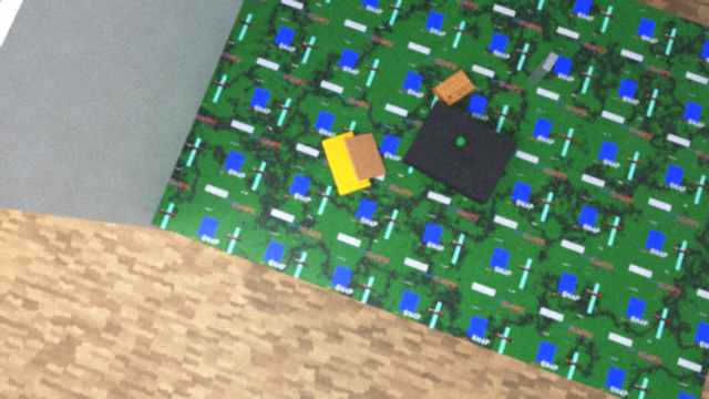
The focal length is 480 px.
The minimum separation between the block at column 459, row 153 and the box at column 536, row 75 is 6.2 in.
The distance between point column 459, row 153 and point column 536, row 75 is 9.9 in.
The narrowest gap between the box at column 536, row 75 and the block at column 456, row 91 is 5.1 in.
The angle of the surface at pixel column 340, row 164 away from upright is 90 deg.
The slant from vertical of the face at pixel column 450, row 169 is 90 deg.
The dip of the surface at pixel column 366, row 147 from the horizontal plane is 30 deg.
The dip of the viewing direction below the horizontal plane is 83 deg.
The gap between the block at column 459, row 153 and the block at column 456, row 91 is 0.4 in.
